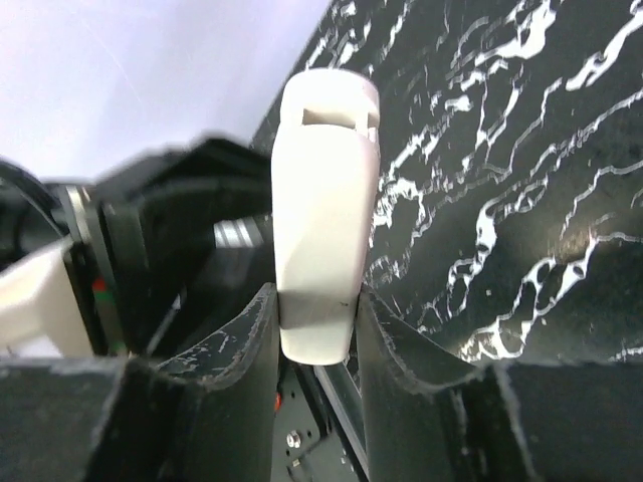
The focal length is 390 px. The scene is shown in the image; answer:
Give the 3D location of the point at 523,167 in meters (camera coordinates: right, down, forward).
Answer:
(0.135, -0.053, 0.266)

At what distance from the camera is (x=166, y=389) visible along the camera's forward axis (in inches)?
1.59

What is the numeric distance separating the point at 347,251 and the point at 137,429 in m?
0.088

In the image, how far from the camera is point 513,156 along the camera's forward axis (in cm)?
27.2

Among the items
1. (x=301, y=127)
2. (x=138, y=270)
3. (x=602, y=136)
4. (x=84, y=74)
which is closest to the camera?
(x=301, y=127)

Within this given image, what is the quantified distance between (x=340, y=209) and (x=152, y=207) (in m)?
0.063

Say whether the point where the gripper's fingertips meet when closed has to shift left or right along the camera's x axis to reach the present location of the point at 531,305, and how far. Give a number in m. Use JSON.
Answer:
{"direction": "right", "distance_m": 0.136}

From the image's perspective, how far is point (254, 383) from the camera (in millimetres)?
72

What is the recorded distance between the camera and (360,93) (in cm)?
11.3

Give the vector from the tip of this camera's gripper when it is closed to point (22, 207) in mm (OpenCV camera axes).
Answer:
(-121, -35, 8)

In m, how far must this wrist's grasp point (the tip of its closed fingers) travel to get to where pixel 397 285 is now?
0.192

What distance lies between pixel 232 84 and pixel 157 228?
43.6cm

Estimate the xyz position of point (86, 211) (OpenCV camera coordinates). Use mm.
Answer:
(-76, -11, 124)

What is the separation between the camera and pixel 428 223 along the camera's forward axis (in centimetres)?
31.6

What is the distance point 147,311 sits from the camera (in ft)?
0.499

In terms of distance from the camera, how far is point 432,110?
0.324 meters

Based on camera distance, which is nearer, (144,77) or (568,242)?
(568,242)

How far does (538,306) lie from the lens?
250mm

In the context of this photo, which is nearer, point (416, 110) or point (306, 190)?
point (306, 190)

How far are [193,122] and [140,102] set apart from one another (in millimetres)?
70

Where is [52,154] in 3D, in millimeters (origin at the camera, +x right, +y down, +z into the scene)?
(-342, -114, 488)

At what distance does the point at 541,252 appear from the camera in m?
0.253

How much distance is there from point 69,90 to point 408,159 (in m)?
0.392

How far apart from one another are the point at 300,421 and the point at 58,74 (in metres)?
0.452

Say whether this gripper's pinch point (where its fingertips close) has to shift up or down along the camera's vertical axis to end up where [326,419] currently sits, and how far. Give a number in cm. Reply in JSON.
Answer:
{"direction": "down", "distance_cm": 14.5}

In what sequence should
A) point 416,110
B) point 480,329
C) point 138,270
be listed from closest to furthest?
point 138,270
point 480,329
point 416,110
